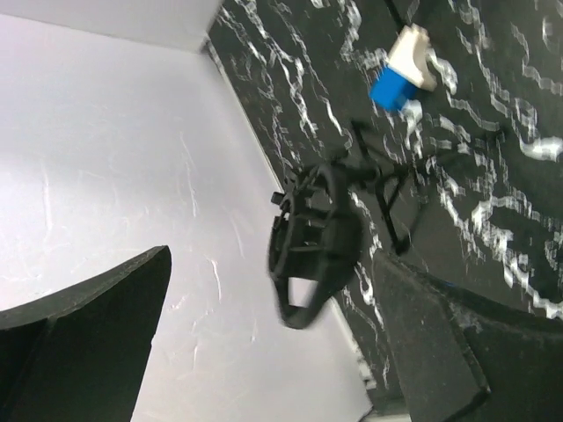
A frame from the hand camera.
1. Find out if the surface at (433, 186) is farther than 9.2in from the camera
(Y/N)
Y
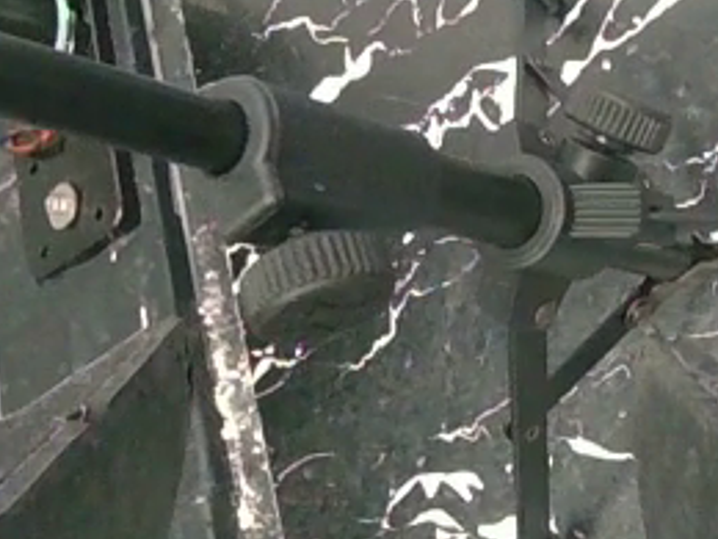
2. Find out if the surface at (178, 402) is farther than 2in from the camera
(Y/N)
Y
